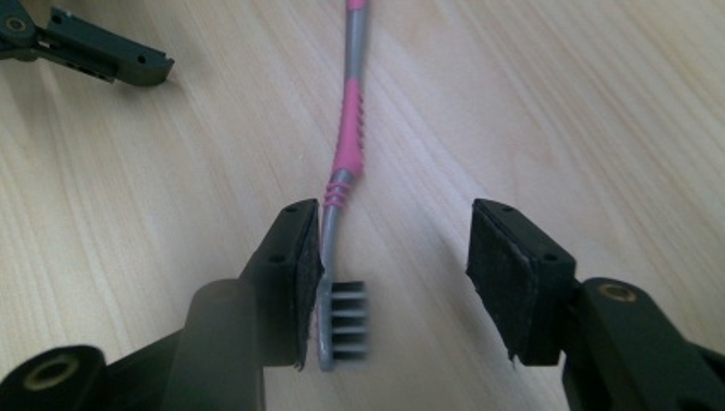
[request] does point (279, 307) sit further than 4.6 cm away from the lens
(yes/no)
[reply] Yes.
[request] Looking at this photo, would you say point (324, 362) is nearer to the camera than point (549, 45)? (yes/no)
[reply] Yes.
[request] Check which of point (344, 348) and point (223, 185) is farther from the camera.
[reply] Point (223, 185), I'd say.
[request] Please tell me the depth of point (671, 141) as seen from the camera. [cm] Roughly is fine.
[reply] Its depth is about 14 cm.
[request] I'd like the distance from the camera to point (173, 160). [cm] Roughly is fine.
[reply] I'd estimate 16 cm.
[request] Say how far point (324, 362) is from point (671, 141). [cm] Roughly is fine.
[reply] approx 15 cm
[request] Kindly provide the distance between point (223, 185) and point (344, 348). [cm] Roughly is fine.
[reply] About 8 cm, straight-line.
